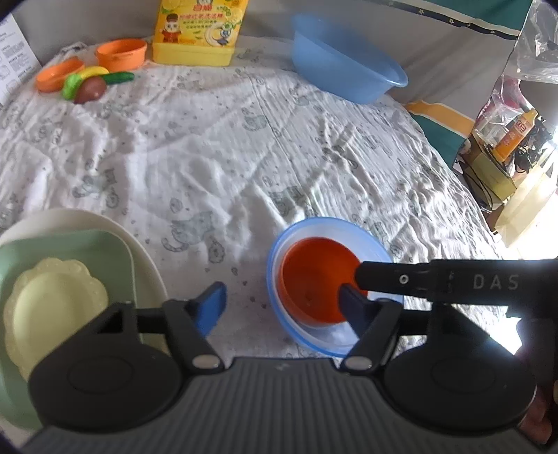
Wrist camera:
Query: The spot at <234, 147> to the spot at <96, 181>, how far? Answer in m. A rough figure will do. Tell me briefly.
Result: About 0.15 metres, straight-line.
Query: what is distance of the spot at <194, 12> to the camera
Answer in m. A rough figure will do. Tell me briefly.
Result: 0.29 metres or so.
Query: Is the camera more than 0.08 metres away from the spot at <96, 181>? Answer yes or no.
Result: Yes
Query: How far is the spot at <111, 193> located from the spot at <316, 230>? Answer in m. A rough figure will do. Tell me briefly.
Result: My estimate is 0.18 metres.
